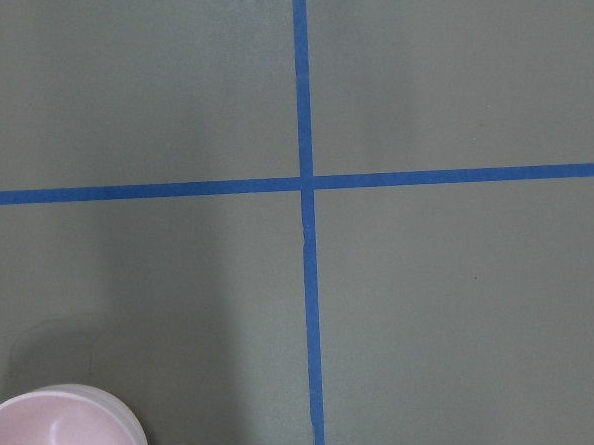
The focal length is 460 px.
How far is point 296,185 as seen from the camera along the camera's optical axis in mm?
350

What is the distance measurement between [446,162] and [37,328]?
1.099 ft

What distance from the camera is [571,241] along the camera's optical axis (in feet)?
1.171

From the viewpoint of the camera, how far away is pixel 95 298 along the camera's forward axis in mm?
352

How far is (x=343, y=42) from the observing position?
1.133 feet

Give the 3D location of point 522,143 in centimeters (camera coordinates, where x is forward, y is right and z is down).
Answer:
(35.2, 17.1, -6.0)

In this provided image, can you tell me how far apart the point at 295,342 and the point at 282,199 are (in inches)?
4.34

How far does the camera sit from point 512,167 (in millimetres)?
353

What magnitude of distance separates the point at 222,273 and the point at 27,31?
0.229 m

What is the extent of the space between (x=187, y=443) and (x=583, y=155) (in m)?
0.377

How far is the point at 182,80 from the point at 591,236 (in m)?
0.334

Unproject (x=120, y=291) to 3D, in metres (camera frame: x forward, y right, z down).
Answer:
(0.352, -0.134, 0.052)

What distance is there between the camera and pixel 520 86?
350 millimetres

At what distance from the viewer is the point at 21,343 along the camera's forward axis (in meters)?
0.352

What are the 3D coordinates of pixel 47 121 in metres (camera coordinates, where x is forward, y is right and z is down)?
(0.345, -0.185, -0.075)

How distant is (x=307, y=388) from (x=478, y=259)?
0.165 meters

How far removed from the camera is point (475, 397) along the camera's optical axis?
1.181 feet

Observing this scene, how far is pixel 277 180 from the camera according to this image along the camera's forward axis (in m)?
0.349
